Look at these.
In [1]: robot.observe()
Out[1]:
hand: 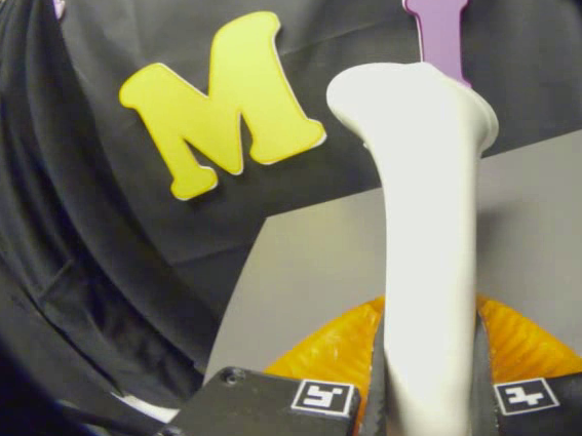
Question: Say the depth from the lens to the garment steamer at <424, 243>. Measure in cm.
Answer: 11.6

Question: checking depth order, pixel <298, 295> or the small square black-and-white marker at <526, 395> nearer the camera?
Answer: small square black-and-white marker at <526, 395>

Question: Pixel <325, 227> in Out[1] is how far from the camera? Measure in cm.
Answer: 39.4

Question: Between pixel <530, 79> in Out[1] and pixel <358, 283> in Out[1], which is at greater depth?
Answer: pixel <530, 79> in Out[1]

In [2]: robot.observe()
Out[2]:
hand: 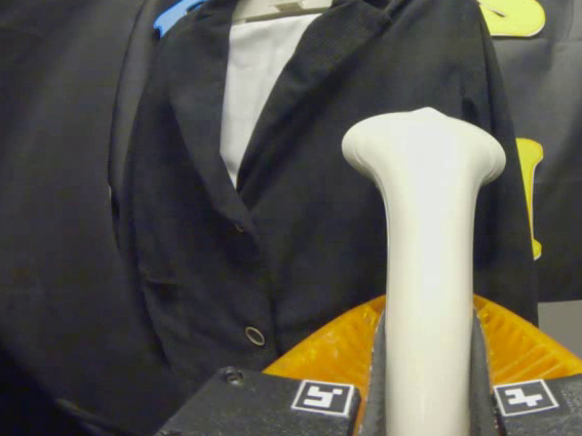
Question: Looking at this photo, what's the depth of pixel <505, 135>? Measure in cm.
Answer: 23.2

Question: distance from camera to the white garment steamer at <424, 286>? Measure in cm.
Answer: 11.2

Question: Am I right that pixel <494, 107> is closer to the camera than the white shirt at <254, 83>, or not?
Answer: yep

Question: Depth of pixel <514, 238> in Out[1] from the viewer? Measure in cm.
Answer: 23.4

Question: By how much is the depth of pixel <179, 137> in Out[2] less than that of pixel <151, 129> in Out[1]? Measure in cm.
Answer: 30.6

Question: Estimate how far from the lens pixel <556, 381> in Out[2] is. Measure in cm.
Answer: 5.5

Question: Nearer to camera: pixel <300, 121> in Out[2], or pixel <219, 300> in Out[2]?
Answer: pixel <300, 121> in Out[2]

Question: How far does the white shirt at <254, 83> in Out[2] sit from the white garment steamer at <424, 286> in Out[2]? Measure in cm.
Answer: 27.1

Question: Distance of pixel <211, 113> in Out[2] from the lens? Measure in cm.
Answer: 29.6

